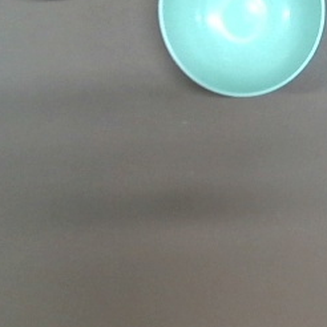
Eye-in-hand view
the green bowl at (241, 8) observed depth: 47 cm
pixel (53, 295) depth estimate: 59 cm
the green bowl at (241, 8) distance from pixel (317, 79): 9 cm
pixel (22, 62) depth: 52 cm
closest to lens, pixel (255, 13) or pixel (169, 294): Pixel (255, 13)
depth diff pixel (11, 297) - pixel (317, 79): 13 cm
